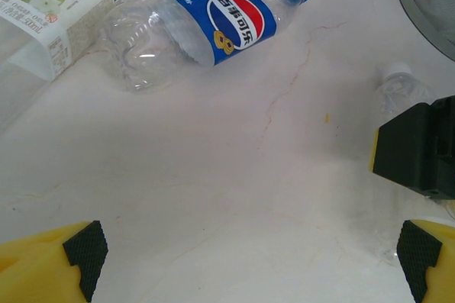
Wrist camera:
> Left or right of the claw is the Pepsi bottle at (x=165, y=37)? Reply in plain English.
Left.
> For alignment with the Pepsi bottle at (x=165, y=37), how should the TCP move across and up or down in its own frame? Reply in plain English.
Go 59mm to the left and 36mm up.
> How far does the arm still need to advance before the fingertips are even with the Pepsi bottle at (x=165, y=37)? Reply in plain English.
I'd say 149mm.
